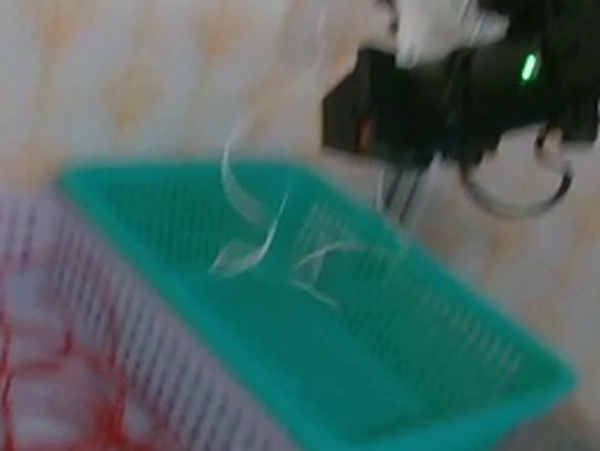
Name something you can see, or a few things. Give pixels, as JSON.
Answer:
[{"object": "off-white cable", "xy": [270, 240]}]

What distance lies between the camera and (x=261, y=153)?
0.836 metres

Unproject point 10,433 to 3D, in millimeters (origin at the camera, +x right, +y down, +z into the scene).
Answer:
(-180, 130, 547)

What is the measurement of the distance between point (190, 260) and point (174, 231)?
3.7 centimetres

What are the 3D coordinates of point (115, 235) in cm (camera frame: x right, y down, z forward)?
(-12.8, 0.8, 62.2)

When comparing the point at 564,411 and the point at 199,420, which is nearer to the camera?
the point at 199,420

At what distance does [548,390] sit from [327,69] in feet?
1.199

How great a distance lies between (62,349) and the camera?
2.120 feet

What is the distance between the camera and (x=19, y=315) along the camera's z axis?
666 millimetres

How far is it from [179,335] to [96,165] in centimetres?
19.2

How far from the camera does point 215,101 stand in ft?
2.512

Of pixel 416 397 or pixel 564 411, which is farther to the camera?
pixel 564 411

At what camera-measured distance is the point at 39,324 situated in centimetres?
66.3

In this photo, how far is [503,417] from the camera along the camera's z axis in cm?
57.4

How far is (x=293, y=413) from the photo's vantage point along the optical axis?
498mm

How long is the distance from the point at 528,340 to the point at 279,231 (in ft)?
0.888

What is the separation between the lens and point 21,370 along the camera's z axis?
61.1cm

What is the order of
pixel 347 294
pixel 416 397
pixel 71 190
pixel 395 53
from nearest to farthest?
pixel 395 53
pixel 71 190
pixel 416 397
pixel 347 294
